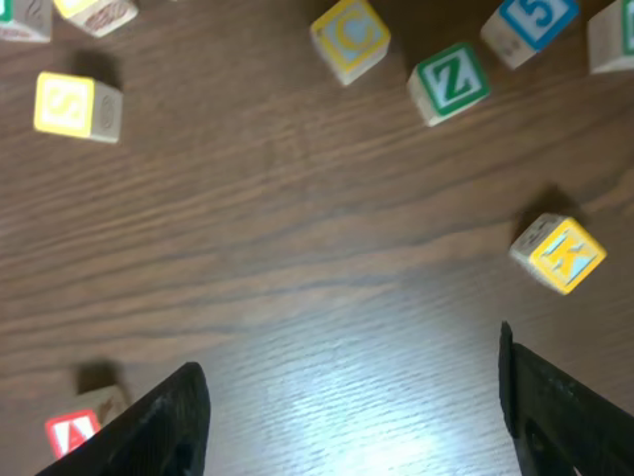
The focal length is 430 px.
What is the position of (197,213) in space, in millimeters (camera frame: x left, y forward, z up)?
(71, 262, 15)

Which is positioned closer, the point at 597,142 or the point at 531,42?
the point at 531,42

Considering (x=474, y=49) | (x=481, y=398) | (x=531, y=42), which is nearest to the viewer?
(x=531, y=42)

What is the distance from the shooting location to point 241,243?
262 mm

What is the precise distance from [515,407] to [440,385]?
189mm

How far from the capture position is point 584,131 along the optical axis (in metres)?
0.239

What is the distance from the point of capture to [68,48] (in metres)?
0.257

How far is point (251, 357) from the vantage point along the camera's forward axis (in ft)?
0.885

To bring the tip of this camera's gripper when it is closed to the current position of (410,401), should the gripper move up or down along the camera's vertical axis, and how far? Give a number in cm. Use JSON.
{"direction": "down", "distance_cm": 6.8}

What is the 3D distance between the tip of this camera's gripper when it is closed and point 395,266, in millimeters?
168

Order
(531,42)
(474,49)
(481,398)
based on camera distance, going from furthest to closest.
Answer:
(481,398) → (474,49) → (531,42)

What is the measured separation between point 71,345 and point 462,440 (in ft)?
0.834

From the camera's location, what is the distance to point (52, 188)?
26.8 cm

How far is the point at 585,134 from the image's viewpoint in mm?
239

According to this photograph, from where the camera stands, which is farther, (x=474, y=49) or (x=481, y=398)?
(x=481, y=398)

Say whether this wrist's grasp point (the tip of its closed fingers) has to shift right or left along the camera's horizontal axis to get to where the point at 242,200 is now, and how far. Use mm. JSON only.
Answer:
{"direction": "left", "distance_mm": 49}

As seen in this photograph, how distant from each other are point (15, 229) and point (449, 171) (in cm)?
26.7

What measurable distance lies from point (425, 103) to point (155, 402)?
7.85 inches

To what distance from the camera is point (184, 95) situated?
25.5cm

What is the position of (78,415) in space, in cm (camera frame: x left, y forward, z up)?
(13.4, 24.9, -10.1)

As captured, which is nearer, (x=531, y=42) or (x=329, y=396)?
(x=531, y=42)

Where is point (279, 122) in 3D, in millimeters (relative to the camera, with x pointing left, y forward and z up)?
(22, 252, 68)

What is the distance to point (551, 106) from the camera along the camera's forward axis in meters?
0.239

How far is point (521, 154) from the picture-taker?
244 millimetres

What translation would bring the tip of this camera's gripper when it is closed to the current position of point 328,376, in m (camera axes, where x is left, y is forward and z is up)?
(-0.002, 0.173, -0.052)

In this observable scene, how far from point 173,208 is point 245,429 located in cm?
14.6

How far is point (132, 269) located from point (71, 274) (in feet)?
0.128
